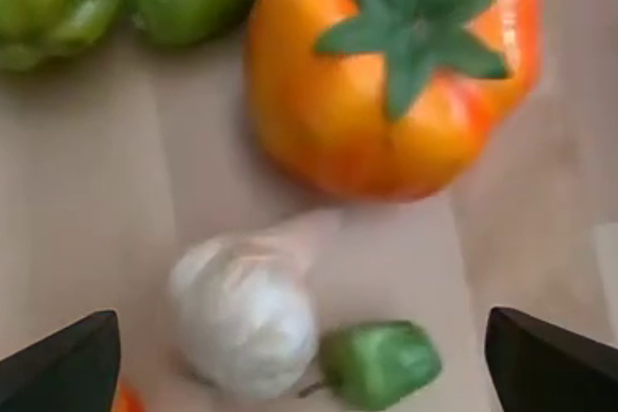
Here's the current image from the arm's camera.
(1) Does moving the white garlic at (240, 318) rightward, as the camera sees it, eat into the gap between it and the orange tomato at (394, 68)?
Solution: yes
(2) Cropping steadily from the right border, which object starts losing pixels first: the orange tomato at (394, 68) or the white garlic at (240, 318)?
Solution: the orange tomato
